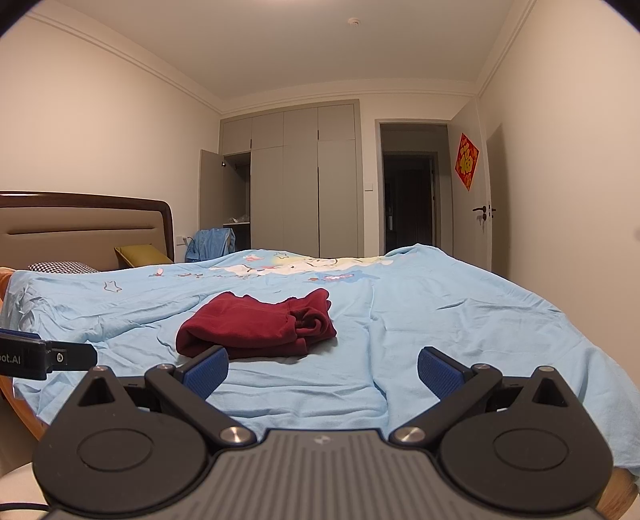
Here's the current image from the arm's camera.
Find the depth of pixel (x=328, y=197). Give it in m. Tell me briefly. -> 3.27m or so.
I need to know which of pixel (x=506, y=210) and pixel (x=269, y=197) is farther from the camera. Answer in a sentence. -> Pixel (x=269, y=197) is the more distant one.
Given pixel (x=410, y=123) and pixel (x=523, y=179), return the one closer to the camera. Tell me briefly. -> Should be pixel (x=523, y=179).
